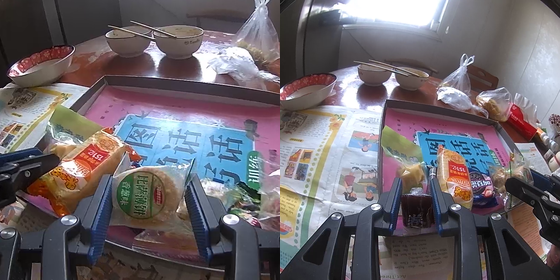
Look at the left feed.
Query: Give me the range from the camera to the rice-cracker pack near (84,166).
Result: Approx. 17.3 cm.
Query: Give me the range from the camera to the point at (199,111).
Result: Approx. 27.3 cm.
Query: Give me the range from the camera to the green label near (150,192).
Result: Approx. 10.7 cm.
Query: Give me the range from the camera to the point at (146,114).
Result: Approx. 28.5 cm.
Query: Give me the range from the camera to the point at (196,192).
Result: Approx. 9.9 cm.
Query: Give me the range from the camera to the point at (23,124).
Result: Approx. 32.0 cm.
